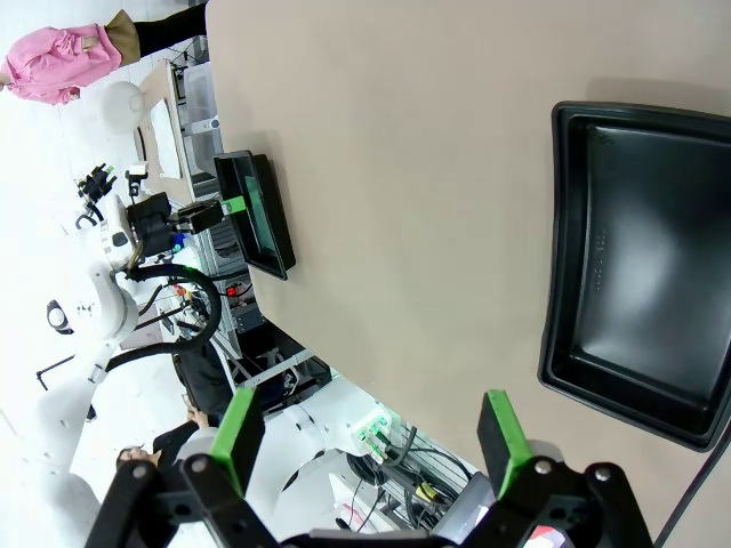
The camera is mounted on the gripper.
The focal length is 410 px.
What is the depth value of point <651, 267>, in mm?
Point <651, 267> sits about 206mm away.
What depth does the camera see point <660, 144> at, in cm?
I'd say 17.6cm.
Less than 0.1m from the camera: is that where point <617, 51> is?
nope
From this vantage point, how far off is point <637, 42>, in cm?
Depth: 16.1cm.
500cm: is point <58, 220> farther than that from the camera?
nope
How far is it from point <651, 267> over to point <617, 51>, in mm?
Around 130mm, point to point.
